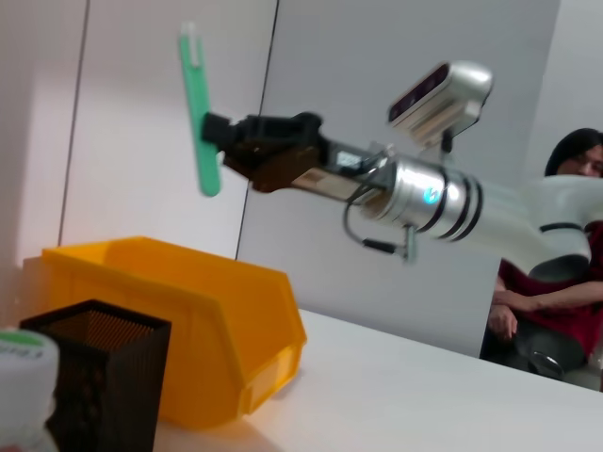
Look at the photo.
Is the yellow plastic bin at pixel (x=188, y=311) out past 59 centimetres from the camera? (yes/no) No
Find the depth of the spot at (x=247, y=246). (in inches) 37.1 inches
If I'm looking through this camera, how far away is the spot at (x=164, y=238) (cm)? 72.1 centimetres
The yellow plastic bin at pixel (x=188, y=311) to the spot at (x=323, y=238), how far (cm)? 45.9 centimetres
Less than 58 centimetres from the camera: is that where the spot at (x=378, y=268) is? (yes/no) No
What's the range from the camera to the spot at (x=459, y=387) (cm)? 70.3 centimetres
